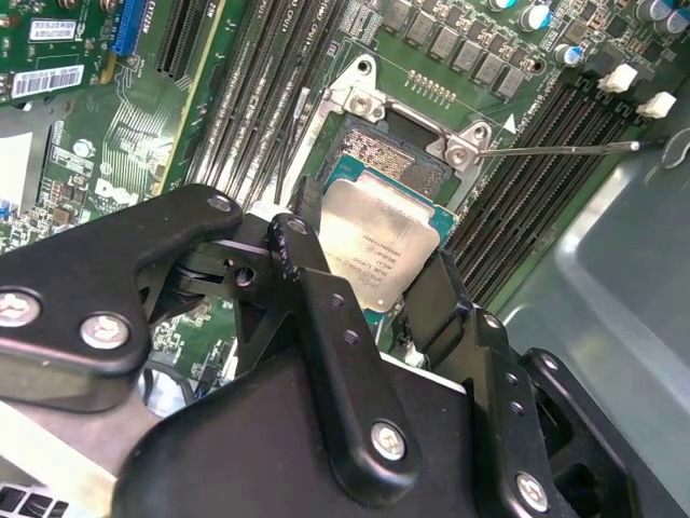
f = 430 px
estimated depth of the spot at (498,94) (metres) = 0.175
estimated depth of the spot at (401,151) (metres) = 0.184
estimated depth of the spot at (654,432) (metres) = 0.132
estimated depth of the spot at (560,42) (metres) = 0.167
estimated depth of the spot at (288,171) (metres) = 0.189
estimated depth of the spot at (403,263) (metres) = 0.147
